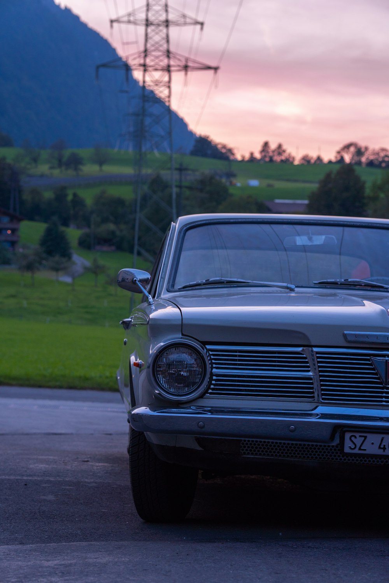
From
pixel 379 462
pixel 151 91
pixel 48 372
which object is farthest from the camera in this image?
pixel 151 91

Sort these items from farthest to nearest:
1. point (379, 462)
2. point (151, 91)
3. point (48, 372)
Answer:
point (151, 91), point (48, 372), point (379, 462)

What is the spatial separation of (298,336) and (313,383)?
23cm

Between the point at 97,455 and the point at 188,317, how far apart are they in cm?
376

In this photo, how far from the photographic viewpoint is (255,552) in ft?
11.2

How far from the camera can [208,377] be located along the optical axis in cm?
359

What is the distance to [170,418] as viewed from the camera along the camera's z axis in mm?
3584

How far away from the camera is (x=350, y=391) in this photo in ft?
11.7

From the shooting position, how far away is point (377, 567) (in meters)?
3.18

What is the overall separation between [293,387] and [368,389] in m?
0.36

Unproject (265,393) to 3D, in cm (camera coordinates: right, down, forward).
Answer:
(34, 49, 358)

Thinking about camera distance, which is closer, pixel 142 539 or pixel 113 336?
pixel 142 539

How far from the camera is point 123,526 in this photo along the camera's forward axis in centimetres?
414

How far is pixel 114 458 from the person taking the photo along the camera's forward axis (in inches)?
272

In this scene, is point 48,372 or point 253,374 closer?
point 253,374

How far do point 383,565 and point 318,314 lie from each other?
1181 mm

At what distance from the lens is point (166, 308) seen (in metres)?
3.98

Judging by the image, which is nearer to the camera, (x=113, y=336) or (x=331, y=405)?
(x=331, y=405)

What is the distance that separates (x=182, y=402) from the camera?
11.8 feet

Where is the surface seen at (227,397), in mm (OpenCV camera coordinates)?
(159, 506, 3596)

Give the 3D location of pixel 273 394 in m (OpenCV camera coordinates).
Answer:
(0.38, 0.49, 3.58)

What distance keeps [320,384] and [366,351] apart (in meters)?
0.27

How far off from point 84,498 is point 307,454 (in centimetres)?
198
